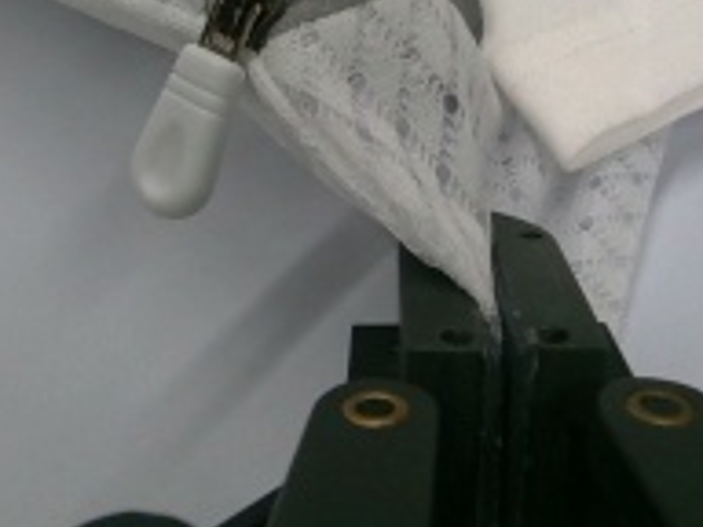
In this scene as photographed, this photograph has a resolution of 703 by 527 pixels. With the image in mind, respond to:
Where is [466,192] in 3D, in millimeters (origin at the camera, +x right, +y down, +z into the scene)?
(15, -10, 105)

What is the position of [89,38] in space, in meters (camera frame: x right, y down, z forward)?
(-0.061, -0.053, 0.187)

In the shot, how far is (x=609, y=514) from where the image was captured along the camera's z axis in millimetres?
74

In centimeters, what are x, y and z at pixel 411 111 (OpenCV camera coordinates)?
(0.8, -2.0, 10.2)

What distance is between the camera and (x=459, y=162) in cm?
10.5

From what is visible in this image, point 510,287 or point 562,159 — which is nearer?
point 510,287

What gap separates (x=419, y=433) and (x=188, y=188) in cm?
4.5

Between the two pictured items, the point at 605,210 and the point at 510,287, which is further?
the point at 605,210

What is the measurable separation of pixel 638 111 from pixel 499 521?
0.318 ft

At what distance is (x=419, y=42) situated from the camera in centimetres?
10.6

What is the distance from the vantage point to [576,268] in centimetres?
15.1

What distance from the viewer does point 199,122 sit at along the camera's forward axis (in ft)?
0.312

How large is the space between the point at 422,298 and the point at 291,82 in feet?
0.100

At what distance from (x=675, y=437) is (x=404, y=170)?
0.148 ft

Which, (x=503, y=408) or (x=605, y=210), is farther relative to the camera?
(x=605, y=210)

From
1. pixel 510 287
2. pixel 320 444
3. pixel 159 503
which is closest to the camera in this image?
pixel 320 444

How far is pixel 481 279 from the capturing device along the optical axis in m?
0.094

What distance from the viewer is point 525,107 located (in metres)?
0.154

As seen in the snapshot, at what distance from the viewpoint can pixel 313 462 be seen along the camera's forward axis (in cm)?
6.6

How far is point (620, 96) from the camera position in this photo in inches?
6.04

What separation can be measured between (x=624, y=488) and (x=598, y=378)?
16 millimetres

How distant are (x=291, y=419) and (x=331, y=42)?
76mm

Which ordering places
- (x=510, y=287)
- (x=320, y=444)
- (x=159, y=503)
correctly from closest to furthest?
(x=320, y=444)
(x=510, y=287)
(x=159, y=503)
